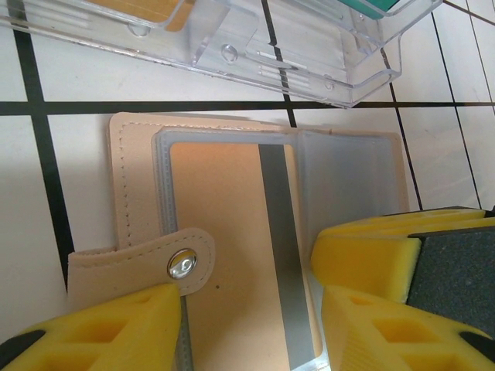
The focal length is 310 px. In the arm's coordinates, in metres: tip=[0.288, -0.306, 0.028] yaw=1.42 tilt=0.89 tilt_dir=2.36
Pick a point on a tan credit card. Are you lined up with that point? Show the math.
Tan credit card: at (251, 316)
Going straight down, the gripper lands at: (226, 294)
Gap right in the image: about 0.010 m
Gap up in the image: about -0.008 m
Image right, in the arm's axes = (cos(yaw), sin(yaw)) = (cos(1.42), sin(1.42)) = (0.150, 0.989)
Image up, in the arm's axes = (-sin(yaw), cos(yaw)) = (-0.989, 0.150)
Move = gap right * image right + gap up * image up = 0.010 * (0.150, 0.989) + (-0.008) * (-0.989, 0.150) = (0.009, 0.009) m
New position = tip + move = (0.288, -0.306) + (0.009, 0.009) = (0.297, -0.297) m
Distance to move = sqrt(0.009^2 + 0.009^2) = 0.013 m
Lined up (within 0.02 m)? 0.013 < 0.02, so yes
